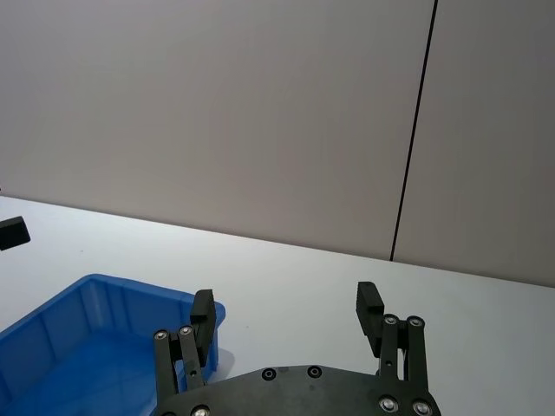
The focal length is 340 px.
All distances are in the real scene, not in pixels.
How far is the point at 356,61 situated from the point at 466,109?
0.164 metres

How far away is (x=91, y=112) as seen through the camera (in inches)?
25.14

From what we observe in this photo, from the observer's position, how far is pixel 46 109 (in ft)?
2.182

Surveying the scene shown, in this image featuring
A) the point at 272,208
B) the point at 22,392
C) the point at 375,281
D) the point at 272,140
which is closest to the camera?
the point at 22,392

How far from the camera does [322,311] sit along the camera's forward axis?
455mm

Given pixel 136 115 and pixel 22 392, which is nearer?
pixel 22 392

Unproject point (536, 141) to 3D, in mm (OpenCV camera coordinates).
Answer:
(345, -88, 448)

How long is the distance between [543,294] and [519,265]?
48mm

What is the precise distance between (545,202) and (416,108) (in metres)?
0.220

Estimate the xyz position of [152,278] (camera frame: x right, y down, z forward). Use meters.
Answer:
(-0.186, 0.106, 0.513)

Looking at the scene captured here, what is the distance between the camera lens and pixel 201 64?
1.807 ft

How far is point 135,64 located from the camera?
58.1 cm

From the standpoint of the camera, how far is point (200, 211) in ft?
2.166

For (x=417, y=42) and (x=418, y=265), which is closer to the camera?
(x=417, y=42)

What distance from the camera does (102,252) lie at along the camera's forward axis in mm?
575

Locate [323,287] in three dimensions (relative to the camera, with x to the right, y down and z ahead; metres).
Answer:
(0.069, 0.117, 0.503)

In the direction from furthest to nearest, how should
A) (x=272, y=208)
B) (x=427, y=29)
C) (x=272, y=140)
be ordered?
1. (x=272, y=208)
2. (x=272, y=140)
3. (x=427, y=29)

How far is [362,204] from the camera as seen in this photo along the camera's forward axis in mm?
557

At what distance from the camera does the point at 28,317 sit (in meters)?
0.327

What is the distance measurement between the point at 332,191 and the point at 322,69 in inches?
7.41

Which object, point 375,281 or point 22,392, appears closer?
point 22,392

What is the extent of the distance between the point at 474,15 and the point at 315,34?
20.2 cm

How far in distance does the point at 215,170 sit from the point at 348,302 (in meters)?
0.323
